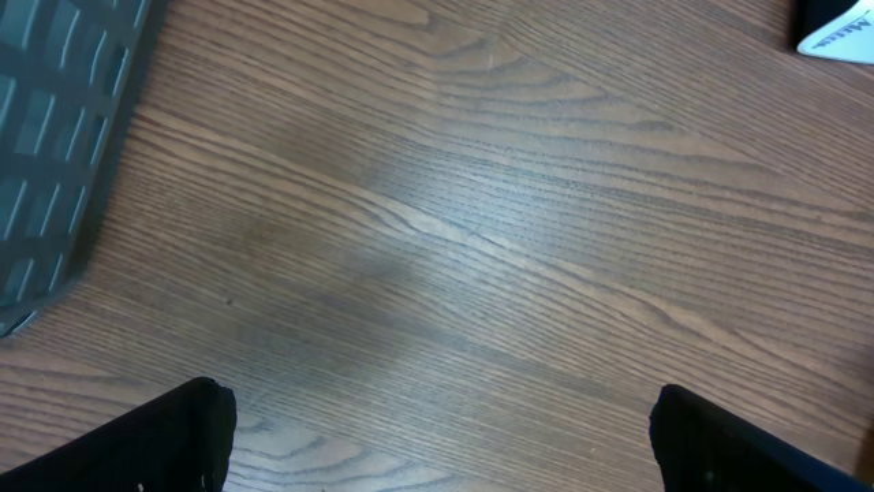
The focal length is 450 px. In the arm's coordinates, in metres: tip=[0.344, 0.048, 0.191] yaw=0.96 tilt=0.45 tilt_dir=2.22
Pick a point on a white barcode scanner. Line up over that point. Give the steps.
White barcode scanner: pixel (836, 21)
Spot straight below the gripper: (393, 290)
Offset right in the image ≈ 0.282 m
Offset up in the image ≈ 0.176 m
Image right, in the arm's axes = (cos(yaw), sin(yaw)) = (cos(0.96), sin(0.96)) = (0.574, 0.819)
Image up, in the arm's axes = (-sin(yaw), cos(yaw)) = (-0.819, 0.574)
Move = offset right · image right + offset up · image up = 0.282 · (0.574, 0.819) + 0.176 · (-0.819, 0.574) = (0.018, 0.332) m
New position = tip + move = (0.344, 0.048) + (0.018, 0.332) = (0.362, 0.380) m
Distance to move = √(0.018² + 0.332²) = 0.332 m
Lined up before moving (within 0.02 m)? 0.332 ≥ 0.02, so no
